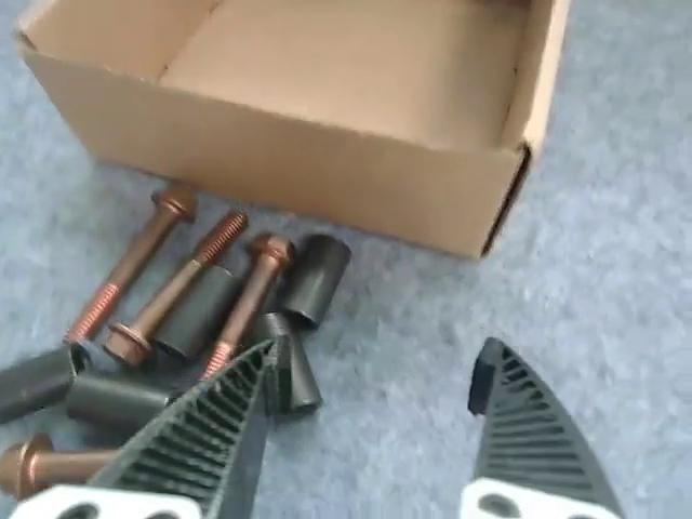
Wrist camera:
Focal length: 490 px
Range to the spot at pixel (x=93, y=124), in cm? Around 20.2 centimeters.
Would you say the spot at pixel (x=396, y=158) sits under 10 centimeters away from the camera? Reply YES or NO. NO.
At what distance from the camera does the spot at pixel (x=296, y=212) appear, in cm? Around 21.2 centimeters.
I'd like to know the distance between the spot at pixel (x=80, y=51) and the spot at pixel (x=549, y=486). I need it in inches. Straight line: 8.6 inches.
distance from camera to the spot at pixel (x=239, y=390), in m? 0.105 meters or so.
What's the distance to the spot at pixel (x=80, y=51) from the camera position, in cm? Estimated at 19.6 centimeters.
